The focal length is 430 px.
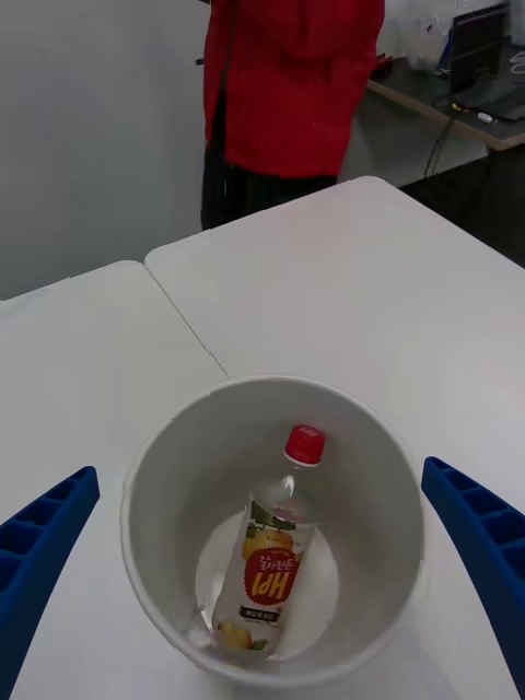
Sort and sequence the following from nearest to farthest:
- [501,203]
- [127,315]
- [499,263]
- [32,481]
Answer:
[32,481], [127,315], [499,263], [501,203]

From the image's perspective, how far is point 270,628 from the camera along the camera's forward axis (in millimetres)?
352

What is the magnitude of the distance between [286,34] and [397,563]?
99.4 centimetres

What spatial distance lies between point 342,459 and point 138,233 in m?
1.667

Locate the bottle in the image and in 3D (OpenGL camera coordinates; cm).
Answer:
[268,548], at (0.8, -15.4, -33.7)

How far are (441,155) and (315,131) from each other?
6.459 feet

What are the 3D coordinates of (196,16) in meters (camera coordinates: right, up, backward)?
(-0.206, 1.124, -1.417)

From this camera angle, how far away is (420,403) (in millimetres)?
613

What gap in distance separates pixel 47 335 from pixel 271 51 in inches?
30.20

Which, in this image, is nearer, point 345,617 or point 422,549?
point 422,549

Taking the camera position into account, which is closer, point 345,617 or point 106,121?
point 345,617

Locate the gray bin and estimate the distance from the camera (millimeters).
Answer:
(165,481), 343 millimeters

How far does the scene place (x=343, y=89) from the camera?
998mm

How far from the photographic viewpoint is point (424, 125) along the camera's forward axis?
7.521 ft

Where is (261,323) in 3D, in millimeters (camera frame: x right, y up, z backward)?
(7, 50, -710)

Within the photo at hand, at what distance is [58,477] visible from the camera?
0.536 metres

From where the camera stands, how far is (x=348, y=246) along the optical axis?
0.847 m

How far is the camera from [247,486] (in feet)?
1.485

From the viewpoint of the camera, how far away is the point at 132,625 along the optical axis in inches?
17.13
